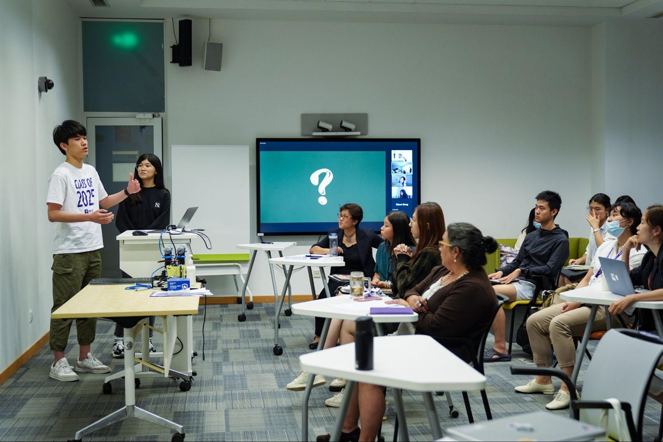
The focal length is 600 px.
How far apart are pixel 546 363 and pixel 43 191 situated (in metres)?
4.39

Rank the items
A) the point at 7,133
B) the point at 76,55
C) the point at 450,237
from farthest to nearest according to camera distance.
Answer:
1. the point at 76,55
2. the point at 7,133
3. the point at 450,237

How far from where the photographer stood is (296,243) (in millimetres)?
7238

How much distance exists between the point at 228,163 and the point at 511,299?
139 inches

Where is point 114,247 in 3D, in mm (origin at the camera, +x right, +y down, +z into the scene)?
(-2550, 309, 7023)

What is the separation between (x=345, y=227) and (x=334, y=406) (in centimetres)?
184

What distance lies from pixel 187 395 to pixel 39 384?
42.7 inches

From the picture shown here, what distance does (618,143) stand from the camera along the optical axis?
7.26 m

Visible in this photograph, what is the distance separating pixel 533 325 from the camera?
4016 mm

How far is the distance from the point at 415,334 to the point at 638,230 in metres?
1.60

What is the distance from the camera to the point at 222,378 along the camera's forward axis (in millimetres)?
4219

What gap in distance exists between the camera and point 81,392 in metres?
3.91

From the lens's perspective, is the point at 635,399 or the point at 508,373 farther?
the point at 508,373

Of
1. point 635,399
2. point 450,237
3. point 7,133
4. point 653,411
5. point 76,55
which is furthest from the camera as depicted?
point 76,55

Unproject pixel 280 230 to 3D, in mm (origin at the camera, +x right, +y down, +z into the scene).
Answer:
(-612, 119, 7152)

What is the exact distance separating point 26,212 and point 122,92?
2632mm

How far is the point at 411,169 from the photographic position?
286 inches

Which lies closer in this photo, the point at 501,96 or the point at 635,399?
the point at 635,399

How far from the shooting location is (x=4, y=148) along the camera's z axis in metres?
4.26

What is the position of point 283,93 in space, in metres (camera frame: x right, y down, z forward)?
(-0.57, -1.52, 7.11)

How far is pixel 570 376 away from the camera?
3789 millimetres

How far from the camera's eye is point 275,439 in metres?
3.15

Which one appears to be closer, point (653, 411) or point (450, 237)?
point (450, 237)
